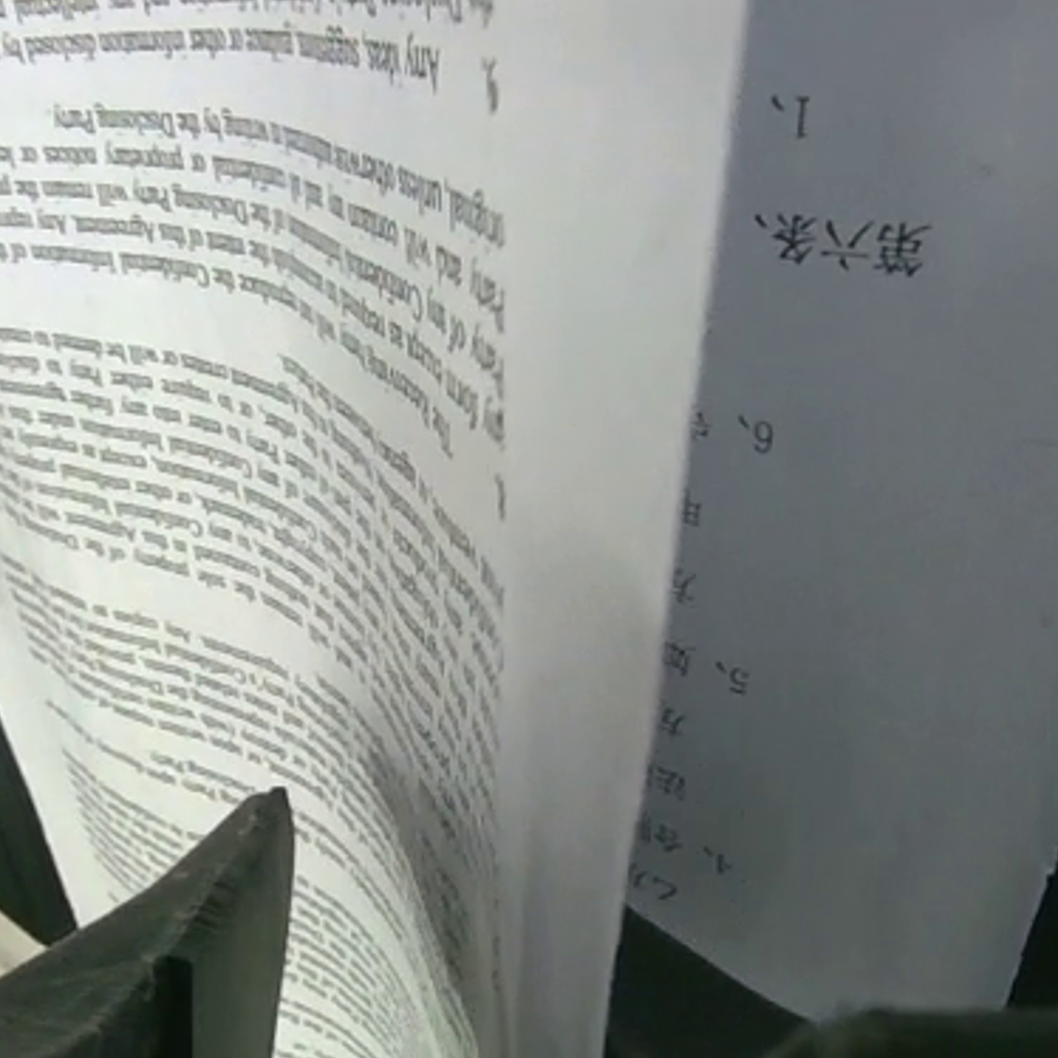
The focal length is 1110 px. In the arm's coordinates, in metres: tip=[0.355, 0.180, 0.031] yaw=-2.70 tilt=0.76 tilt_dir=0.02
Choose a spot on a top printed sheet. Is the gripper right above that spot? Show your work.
Top printed sheet: pixel (340, 420)
Where the gripper would land: (402, 817)
Offset right in the image ≈ -0.011 m
Offset up in the image ≈ 0.052 m
Image right, in the arm's axes = (cos(yaw), sin(yaw)) = (cos(-2.70), sin(-2.70)) = (-0.904, -0.427)
Image up, in the arm's axes = (-sin(yaw), cos(yaw)) = (0.427, -0.904)
Move = offset right × image right + offset up × image up = -0.011 × (-0.904, -0.427) + 0.052 × (0.427, -0.904) = (0.032, -0.042) m
Goal = tip + move = (0.355, 0.180) + (0.032, -0.042) = (0.387, 0.138) m
Length of the move = √(0.032² + (-0.042)²) = 0.053 m
Lined up (within 0.02 m)? 0.053 ≥ 0.02, so no
